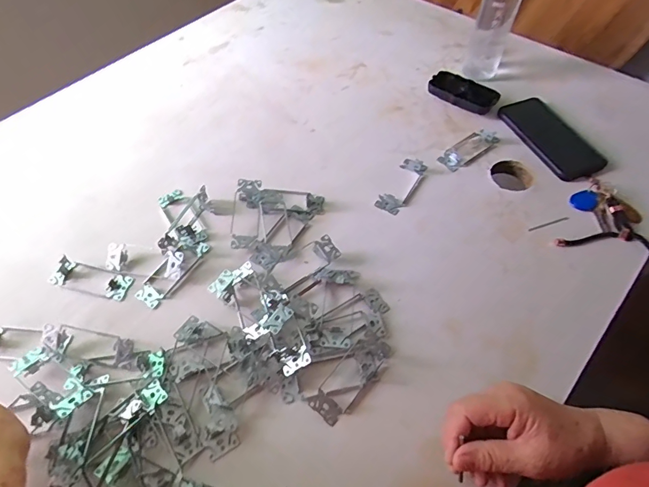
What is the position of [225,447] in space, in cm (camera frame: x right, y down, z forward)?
(-9.9, 20.2, 40.4)

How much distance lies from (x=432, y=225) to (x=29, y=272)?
52.4 cm

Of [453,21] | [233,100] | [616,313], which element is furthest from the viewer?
[453,21]

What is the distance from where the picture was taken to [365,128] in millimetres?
648

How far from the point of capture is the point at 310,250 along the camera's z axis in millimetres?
529

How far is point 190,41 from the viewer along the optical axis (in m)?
0.790

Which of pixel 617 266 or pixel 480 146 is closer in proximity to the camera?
pixel 617 266

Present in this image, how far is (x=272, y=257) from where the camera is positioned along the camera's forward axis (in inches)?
20.53

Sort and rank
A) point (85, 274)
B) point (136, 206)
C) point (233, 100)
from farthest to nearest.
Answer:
1. point (233, 100)
2. point (136, 206)
3. point (85, 274)

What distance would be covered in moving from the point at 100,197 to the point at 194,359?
29.5 centimetres

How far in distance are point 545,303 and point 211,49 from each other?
0.723m

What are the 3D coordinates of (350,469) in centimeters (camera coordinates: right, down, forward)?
(2.5, 21.7, 39.7)

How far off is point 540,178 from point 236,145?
0.445 meters

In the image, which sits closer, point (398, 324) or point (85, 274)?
point (398, 324)

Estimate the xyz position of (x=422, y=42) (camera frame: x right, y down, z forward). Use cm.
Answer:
(17.7, -36.5, 75.3)

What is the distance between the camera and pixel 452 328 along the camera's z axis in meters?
0.466

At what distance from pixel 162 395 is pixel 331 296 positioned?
212 millimetres

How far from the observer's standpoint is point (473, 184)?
0.576 meters

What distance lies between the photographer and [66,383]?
43.2 centimetres

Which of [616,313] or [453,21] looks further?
[453,21]

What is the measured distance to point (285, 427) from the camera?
415mm

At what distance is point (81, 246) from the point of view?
1.761 ft

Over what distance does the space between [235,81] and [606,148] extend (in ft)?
1.913
